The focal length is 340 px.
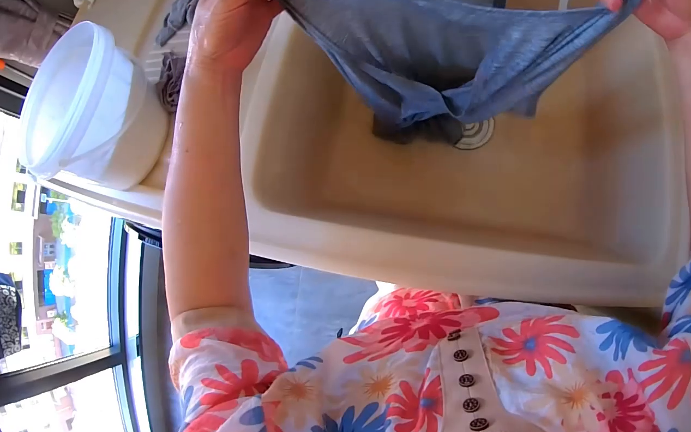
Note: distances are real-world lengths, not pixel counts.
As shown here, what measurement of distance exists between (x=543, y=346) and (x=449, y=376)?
0.236 feet

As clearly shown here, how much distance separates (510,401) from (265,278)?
3.857ft

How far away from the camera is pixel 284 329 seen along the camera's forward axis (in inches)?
51.80

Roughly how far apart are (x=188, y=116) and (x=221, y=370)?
18.5 centimetres

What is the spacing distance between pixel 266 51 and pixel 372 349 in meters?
0.388

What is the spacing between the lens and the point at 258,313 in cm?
128.2

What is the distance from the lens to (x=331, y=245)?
0.379 meters

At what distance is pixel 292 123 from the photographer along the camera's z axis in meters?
0.459

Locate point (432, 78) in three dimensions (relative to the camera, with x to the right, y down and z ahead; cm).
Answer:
(12.2, -19.9, 44.7)

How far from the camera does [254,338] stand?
0.247m

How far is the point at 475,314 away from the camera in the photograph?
304 mm

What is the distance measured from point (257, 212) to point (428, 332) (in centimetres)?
24.0

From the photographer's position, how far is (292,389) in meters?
0.209

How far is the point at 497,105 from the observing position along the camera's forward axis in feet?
1.077

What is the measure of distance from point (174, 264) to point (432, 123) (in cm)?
50.2

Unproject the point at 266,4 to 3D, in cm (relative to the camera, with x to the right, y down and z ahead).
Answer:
(-7.9, -18.9, 25.8)

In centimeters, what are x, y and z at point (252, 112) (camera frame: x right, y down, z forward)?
(-12.3, -13.0, 41.1)

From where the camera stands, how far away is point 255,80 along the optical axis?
16.22 inches
